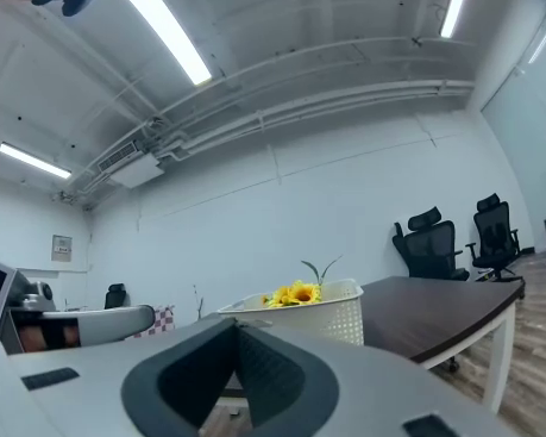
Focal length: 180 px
In terms of distance from the camera, does the spot at pixel 177,169 exceed the spot at pixel 165,295? Answer yes or no. -> Yes
Straight-line distance, the spot at pixel 202,238 to the spot at pixel 144,332? -> 4.8 ft
How far away from the viewer does the spot at pixel 202,238 sit? -> 7.8 ft
Can you tell me whether the spot at pixel 219,183 or the spot at pixel 144,332 is closer to the camera? -> The spot at pixel 144,332
Compute the depth of the spot at pixel 248,235 in camera coordinates. -> 7.5 ft
What depth does the camera see the spot at pixel 74,266 at? -> 7.4 ft
how far is the spot at pixel 165,295 from the spot at pixel 219,183 in real life -> 6.3 ft
